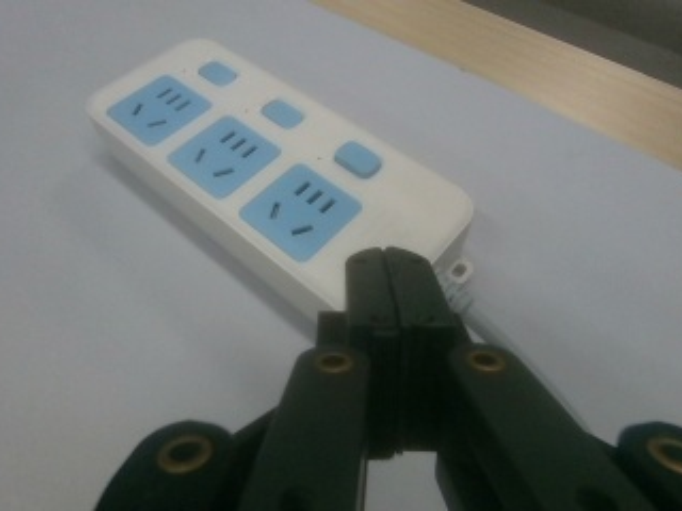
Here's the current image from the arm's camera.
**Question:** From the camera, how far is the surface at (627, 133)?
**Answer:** 270 mm.

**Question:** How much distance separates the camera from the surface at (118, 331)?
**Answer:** 179 mm.

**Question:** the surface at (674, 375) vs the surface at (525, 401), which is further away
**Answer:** The surface at (674, 375).

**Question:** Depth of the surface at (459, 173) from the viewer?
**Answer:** 223 mm.

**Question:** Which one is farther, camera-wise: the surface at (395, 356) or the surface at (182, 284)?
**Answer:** The surface at (182, 284).

